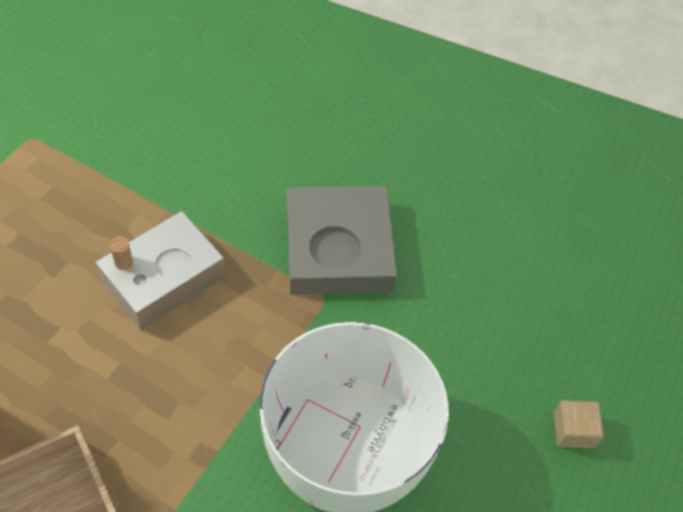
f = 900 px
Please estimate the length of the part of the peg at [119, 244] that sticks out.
2.7 cm

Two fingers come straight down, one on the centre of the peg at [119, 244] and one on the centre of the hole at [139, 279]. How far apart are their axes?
2.3 cm

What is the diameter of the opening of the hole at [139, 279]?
1.2 cm

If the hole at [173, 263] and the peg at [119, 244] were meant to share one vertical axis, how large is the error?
4.3 cm

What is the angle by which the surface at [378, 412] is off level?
0 deg

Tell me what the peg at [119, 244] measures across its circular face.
1.6 cm

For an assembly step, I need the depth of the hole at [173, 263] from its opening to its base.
0.3 cm

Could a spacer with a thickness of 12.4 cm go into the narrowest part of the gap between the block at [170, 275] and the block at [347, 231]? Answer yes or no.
no

